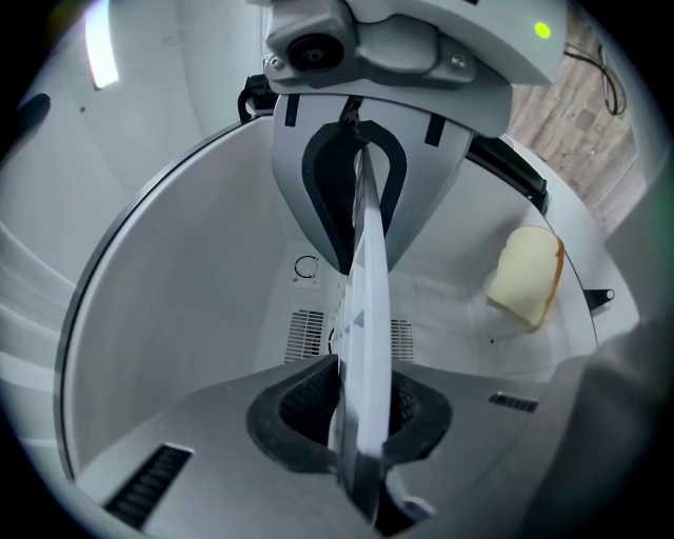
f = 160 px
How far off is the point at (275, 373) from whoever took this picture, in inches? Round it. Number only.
3
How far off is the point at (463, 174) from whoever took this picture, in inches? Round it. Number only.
6
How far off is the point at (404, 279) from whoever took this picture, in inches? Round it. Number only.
11
